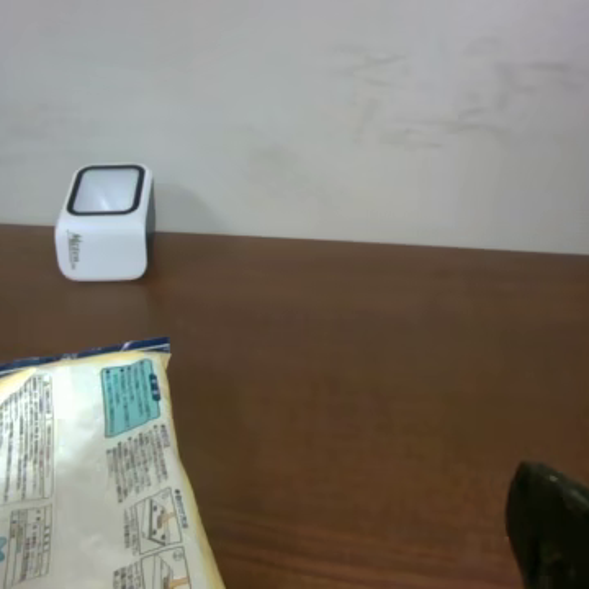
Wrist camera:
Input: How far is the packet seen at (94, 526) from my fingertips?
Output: Approximately 19.1 centimeters.
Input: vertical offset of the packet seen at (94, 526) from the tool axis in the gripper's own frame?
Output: Down 13.6 centimeters.
